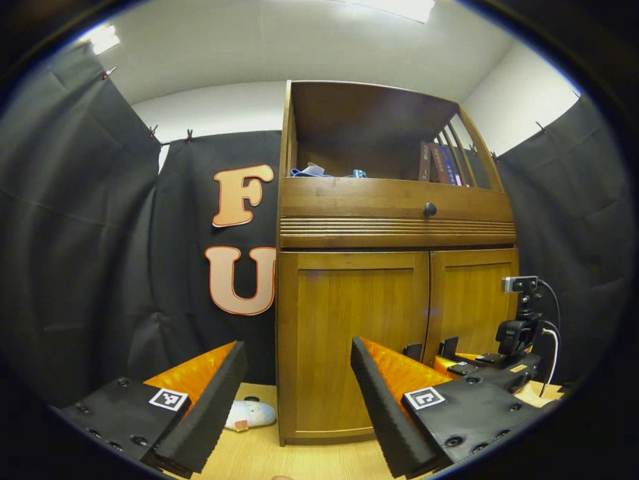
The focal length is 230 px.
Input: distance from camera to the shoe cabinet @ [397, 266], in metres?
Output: approximately 0.368 metres
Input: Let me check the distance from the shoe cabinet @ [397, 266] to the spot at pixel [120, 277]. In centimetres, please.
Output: approximately 87.3 centimetres
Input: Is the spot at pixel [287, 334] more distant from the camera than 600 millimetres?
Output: no
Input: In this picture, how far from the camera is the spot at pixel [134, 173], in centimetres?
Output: approximately 66.7 centimetres
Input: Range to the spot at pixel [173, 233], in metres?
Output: approximately 0.793 metres
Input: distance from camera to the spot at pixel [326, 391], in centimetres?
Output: approximately 32.5 centimetres
